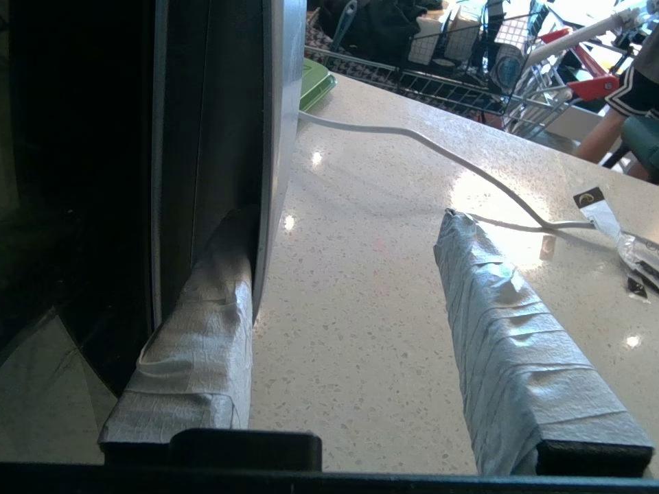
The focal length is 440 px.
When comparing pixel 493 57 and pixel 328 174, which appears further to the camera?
pixel 493 57

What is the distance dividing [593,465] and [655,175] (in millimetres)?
1898

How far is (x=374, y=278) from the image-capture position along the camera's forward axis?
0.373 meters

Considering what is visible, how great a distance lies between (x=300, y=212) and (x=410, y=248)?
10.8cm

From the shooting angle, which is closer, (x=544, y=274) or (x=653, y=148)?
(x=544, y=274)

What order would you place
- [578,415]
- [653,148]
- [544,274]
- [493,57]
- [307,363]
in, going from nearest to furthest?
1. [578,415]
2. [307,363]
3. [544,274]
4. [493,57]
5. [653,148]

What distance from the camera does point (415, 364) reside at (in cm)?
31.6

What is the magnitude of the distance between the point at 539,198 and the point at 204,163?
0.501 metres

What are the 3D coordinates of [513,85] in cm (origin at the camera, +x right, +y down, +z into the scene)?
(39.4, -34.8, 96.2)

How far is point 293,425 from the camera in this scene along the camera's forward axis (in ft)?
0.845

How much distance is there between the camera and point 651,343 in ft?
1.310

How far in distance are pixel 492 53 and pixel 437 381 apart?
88.2cm

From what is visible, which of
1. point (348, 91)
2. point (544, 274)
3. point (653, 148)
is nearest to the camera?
point (544, 274)

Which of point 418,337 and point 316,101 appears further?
point 316,101

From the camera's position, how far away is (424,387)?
0.302m

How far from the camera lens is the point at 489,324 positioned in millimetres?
95

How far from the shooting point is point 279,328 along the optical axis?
1.005ft

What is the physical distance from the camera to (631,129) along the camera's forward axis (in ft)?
5.693

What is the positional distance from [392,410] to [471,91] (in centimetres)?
91.2

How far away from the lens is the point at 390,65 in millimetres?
1032

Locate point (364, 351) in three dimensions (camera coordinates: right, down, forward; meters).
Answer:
(0.025, 0.074, 0.312)

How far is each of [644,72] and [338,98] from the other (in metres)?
1.846

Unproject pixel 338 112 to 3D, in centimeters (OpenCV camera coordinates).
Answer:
(1.1, -17.1, 56.4)
